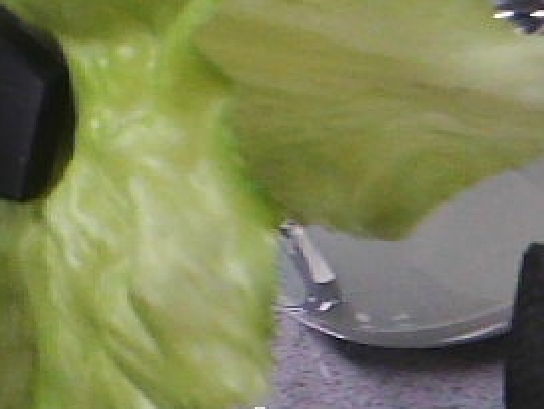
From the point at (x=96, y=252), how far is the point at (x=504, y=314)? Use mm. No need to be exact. 334 millimeters
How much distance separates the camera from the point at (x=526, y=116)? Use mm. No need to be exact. 129 millimeters
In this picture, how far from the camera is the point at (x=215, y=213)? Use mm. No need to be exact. 115 millimeters
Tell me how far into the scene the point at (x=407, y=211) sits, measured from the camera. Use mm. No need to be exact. 132 millimeters
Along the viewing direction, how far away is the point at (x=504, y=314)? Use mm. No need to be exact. 438 millimeters
